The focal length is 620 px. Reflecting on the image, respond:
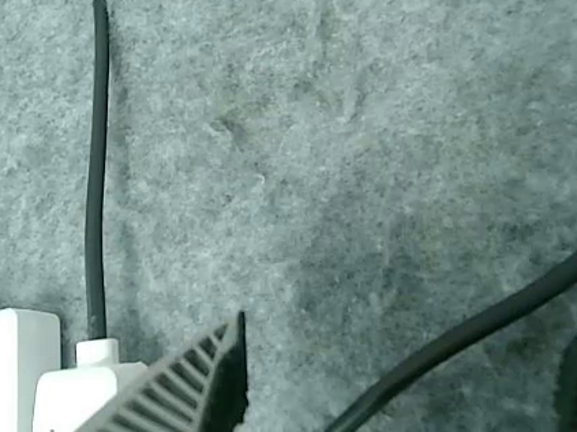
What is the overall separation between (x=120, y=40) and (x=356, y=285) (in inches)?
4.09

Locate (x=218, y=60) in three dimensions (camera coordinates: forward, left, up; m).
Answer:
(0.170, 0.019, 0.043)

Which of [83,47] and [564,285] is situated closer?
[564,285]

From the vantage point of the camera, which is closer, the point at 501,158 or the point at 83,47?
the point at 501,158

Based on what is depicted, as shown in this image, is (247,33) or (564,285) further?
(247,33)

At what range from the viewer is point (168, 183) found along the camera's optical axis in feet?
0.554

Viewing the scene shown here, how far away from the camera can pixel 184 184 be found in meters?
0.167

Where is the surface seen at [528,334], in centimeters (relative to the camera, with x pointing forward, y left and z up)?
(12.9, -5.0, -2.5)

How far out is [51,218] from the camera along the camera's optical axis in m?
0.183

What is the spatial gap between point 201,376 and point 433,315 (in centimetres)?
5.7

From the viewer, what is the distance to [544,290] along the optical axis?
12.4 cm

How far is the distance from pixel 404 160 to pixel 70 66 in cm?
11.1

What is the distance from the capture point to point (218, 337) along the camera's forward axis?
117mm

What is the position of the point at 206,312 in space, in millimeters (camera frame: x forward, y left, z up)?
(157, 21, -25)

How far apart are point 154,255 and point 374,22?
0.083m

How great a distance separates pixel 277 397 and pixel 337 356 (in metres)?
0.018

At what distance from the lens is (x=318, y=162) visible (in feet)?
0.500

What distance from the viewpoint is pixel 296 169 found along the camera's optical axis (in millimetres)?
154

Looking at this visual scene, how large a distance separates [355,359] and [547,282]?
0.045 metres

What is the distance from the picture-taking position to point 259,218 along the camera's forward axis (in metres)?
0.156

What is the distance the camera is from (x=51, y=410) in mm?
146
